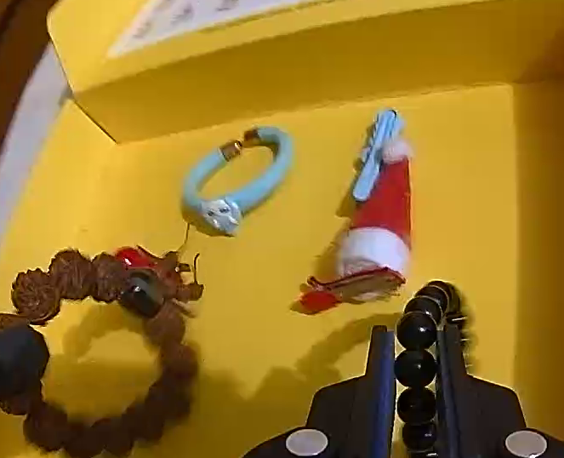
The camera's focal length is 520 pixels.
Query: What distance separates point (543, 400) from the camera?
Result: 0.160 meters.
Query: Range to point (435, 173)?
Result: 0.226 meters.
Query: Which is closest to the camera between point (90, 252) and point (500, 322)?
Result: Point (500, 322).
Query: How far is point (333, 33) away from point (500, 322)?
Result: 0.152 meters.
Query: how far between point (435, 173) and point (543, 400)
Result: 0.110 meters.
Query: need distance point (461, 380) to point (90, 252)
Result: 0.281 meters.
